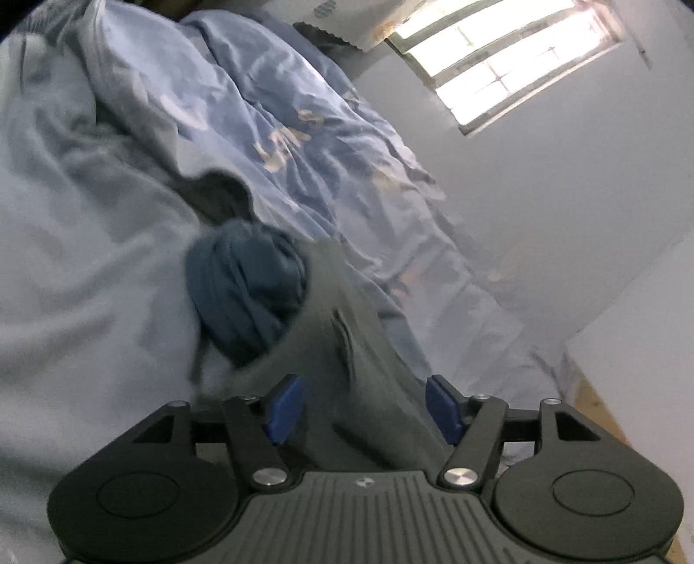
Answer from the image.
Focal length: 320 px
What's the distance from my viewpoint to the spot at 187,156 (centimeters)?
25.6 cm
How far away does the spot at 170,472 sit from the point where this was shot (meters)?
0.054 m
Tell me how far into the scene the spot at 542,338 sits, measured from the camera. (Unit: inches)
45.1 in
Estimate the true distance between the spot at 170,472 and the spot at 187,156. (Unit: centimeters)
29.8 cm
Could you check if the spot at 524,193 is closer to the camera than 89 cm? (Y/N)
N
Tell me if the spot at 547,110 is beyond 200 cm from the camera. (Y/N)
N
